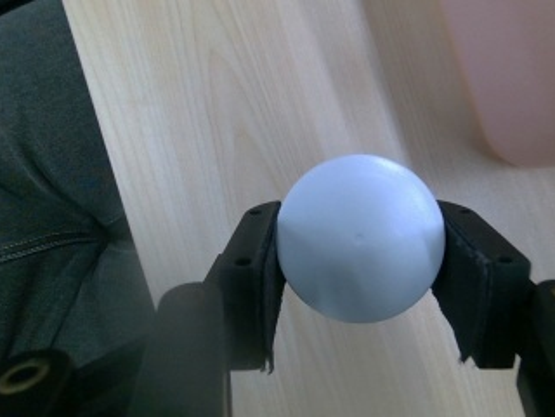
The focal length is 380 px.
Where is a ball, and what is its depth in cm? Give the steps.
Position in the image: (359, 221)
Edge pixels: (276, 238), (444, 238)
Span in the image = 444 - 276 = 168 px
Real span ≈ 3.8 cm
Depth = focal length · real span / span in the image = 380 · 3.8 / 168 = 8.6 cm
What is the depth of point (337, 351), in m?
0.187
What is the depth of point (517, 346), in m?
0.072
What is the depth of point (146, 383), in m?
0.049
